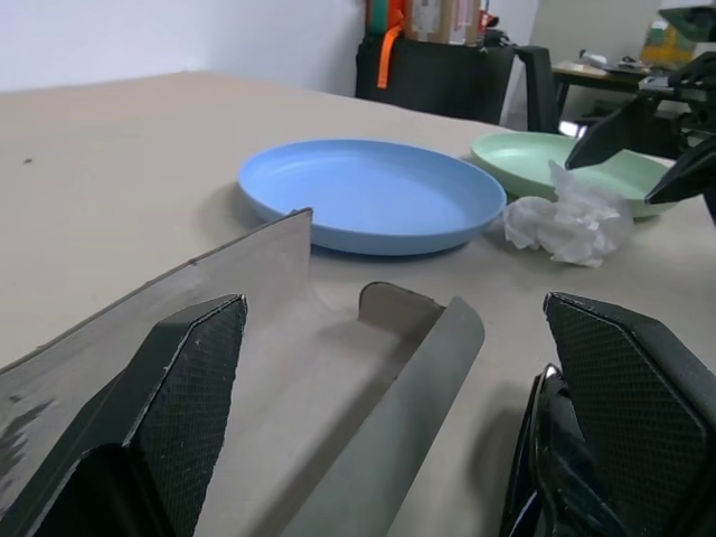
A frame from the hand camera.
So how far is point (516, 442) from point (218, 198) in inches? Approx. 10.6 in
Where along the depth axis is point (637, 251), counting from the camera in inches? Approx. 12.4 in
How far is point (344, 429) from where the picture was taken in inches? Approx. 6.4 in
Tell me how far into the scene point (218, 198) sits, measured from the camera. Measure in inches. Approx. 13.3 in
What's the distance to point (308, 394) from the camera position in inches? Approx. 6.8 in
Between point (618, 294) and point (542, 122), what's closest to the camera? Point (618, 294)
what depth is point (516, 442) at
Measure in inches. Approx. 6.4 in
